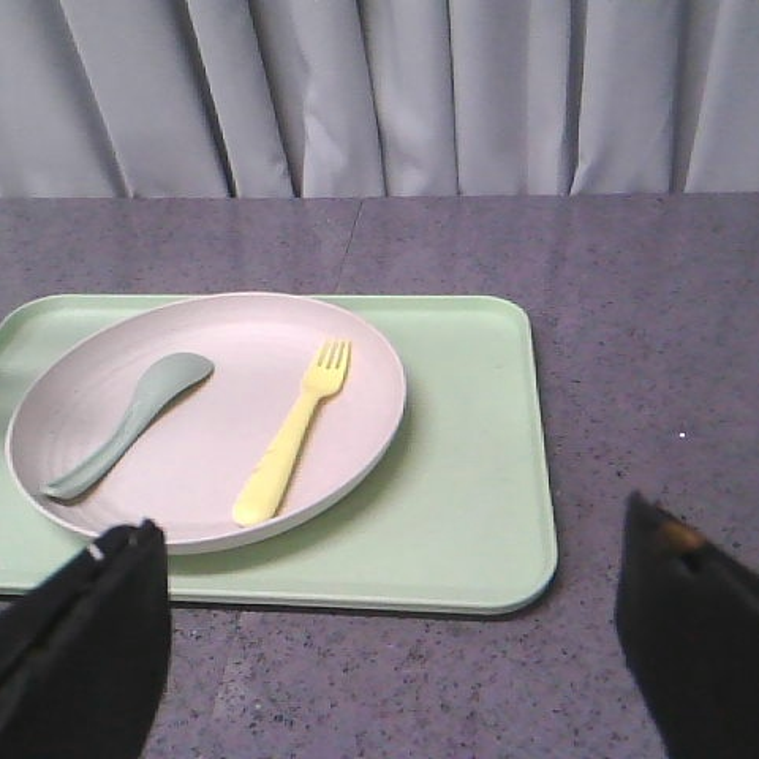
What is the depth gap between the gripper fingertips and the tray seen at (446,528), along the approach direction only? 24.3 centimetres
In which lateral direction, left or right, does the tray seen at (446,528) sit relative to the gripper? right
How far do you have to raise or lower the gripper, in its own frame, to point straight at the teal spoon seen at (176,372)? down: 10.8 centimetres
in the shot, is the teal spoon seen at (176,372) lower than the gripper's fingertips no
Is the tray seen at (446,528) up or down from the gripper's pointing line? down
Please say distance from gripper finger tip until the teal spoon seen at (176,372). 39.5 centimetres
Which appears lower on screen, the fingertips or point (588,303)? the fingertips
